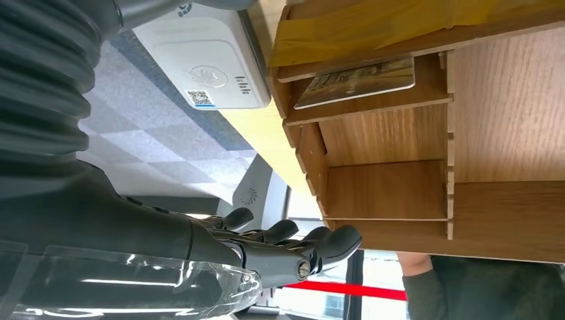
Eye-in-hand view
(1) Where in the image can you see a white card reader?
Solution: (202,65)
